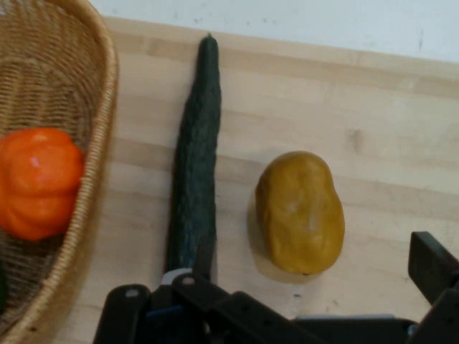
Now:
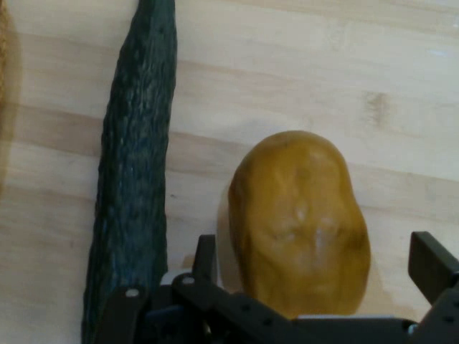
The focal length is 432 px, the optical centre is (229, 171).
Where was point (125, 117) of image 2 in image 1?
[191, 143]
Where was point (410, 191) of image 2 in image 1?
[378, 194]
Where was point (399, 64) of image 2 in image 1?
[371, 111]
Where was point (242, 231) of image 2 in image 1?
[265, 209]
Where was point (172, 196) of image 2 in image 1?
[218, 195]
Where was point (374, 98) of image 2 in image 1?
[353, 133]
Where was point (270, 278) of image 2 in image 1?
[282, 235]
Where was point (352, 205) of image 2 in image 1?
[333, 194]
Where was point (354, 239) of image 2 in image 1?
[333, 214]
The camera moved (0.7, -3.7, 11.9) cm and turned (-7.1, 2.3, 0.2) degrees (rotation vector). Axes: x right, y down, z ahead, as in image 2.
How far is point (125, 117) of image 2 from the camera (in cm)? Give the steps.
In image 1: (191, 143)
Lens distortion: small
Corrected for the turn = (191, 143) rotated by (7.1, -2.3, -0.2) degrees = (172, 88)
Disparity in x = 172 - 125 = 47 px
Pixels from centre = 172 - 229 = -57 px
Depth = (focal length × move right - pixels from centre × move ahead) / disparity = (432 × 0.7 - (-57) × 11.9) / 47 = (302.4 - (-678.3)) / 47 = 980.7 / 47 = 20.9 cm
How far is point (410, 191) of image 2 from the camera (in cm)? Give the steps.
In image 1: (378, 194)
Lens distortion: small
Corrected for the turn = (378, 194) rotated by (7.1, -2.3, -0.2) degrees = (359, 140)
Disparity in x = 359 - 410 = -51 px
Pixels from centre = 359 - 229 = 130 px
Depth = (focal length × move right - pixels from centre × move ahead) / disparity = (432 × 0.7 - 130 × 11.9) / (-51) = (302.4 - 1547) / (-51) = -1244.6 / (-51) = 24.4 cm
